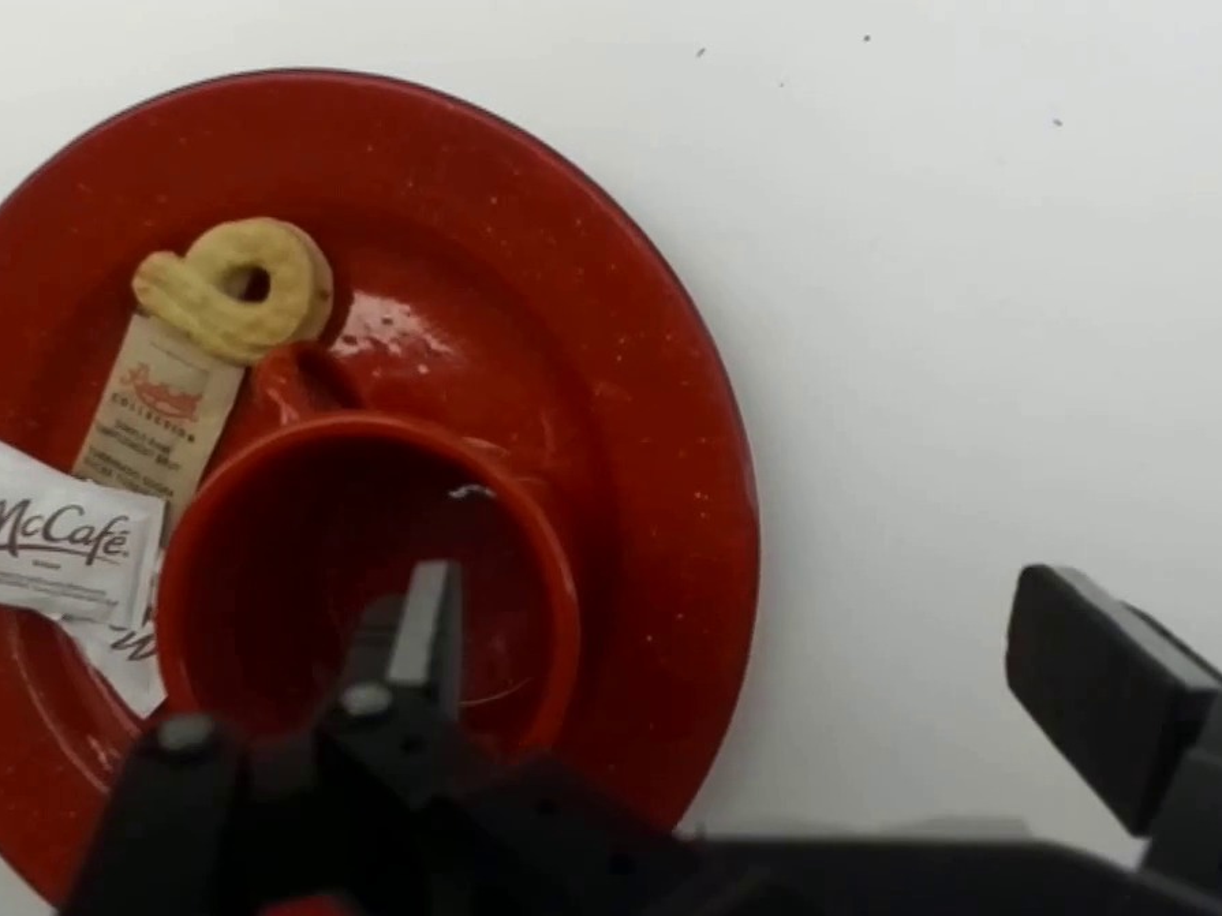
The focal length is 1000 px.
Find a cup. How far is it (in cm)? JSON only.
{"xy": [361, 493], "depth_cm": 28.8}
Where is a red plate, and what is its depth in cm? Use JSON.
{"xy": [519, 329], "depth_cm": 27.4}
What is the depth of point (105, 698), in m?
0.30
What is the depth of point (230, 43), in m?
0.29
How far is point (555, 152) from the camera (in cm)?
25.7
